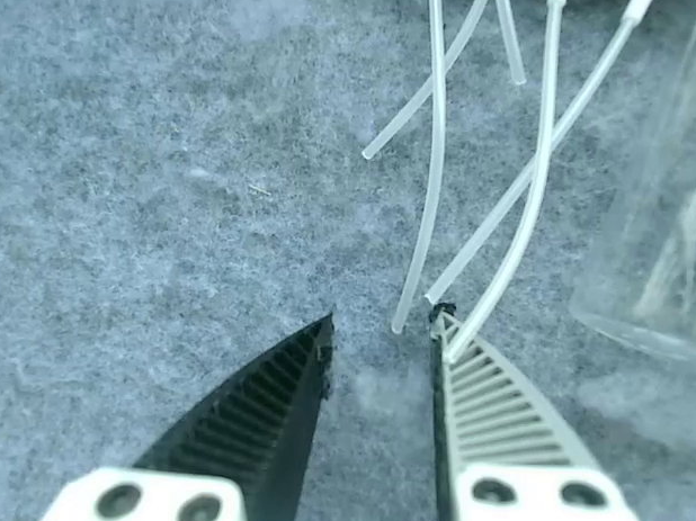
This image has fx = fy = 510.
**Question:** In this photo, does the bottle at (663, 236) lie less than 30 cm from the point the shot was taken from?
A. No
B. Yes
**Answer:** B

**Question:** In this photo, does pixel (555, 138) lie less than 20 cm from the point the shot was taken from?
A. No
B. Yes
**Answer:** B

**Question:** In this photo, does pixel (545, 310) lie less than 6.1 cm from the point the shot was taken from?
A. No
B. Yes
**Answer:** A

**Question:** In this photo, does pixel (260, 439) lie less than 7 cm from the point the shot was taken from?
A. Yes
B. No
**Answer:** B

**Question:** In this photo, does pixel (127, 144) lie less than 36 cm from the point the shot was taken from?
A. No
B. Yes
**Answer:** B

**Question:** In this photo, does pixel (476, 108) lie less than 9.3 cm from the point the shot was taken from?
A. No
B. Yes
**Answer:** A

